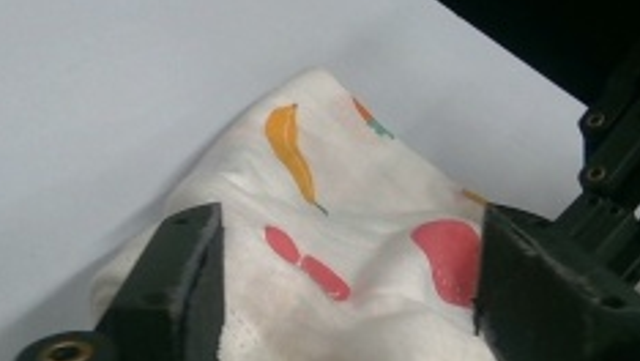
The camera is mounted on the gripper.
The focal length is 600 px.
Operator: Point (88, 258) or point (151, 285), which one's closer?
A. point (151, 285)
B. point (88, 258)
Robot: A
Operator: the depth at point (206, 99)?
A. 218 mm
B. 384 mm
Robot: A
Operator: I want to know how far point (335, 31) is from point (151, 285).
A. 441 mm
B. 258 mm
Robot: B
